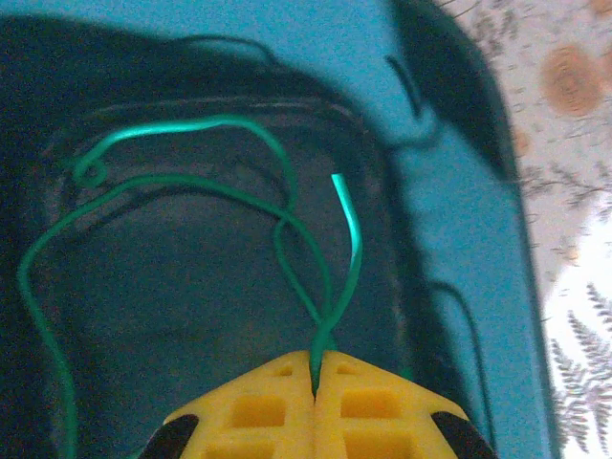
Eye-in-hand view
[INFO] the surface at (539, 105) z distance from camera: 19.6 cm
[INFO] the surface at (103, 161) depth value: 13.8 cm
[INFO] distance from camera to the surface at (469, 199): 12.7 cm
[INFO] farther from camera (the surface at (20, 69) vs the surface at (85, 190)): The surface at (85, 190)
